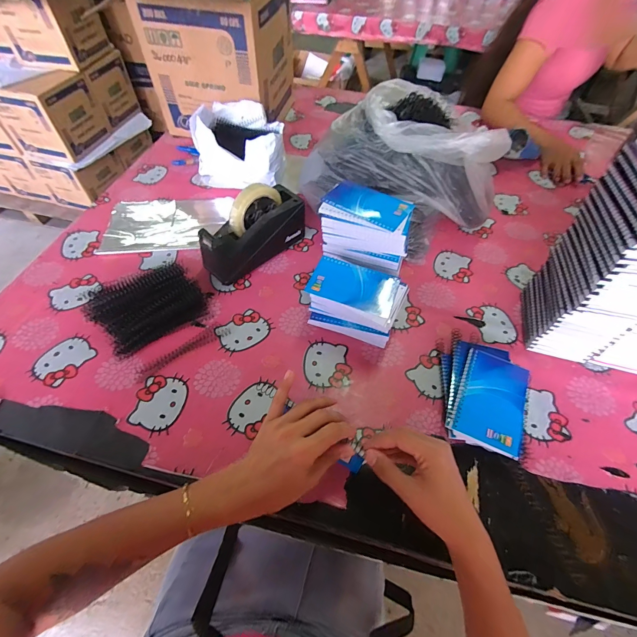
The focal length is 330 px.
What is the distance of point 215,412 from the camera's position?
1.568 ft

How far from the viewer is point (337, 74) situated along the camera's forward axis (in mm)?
2399

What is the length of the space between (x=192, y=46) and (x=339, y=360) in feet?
2.63

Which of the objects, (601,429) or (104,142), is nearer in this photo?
(601,429)

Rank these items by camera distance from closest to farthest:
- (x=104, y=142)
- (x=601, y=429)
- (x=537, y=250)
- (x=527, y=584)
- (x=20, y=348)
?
(x=527, y=584) → (x=601, y=429) → (x=20, y=348) → (x=537, y=250) → (x=104, y=142)

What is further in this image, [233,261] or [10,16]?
[10,16]

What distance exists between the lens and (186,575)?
0.55 meters

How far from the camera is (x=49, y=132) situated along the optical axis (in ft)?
5.43

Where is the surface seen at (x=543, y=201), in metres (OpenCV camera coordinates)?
(0.550, -0.285, 0.796)

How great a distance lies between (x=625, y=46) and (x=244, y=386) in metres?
1.57

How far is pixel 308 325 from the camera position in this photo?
22.34 inches

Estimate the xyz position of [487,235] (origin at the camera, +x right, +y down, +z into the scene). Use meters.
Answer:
(0.373, -0.184, 0.721)

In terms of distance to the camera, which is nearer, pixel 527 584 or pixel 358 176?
pixel 527 584

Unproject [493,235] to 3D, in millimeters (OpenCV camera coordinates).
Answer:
(386, -182, 720)

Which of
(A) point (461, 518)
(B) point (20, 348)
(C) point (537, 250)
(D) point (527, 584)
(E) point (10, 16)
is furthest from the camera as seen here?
(E) point (10, 16)

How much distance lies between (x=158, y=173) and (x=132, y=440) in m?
0.68

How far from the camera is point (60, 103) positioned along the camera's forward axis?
1.62m

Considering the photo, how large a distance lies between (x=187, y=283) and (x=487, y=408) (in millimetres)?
511

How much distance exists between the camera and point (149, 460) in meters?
0.43

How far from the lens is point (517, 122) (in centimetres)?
97.2

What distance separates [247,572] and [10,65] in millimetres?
2541

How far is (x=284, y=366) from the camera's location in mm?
521

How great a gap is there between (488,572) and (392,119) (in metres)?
0.60
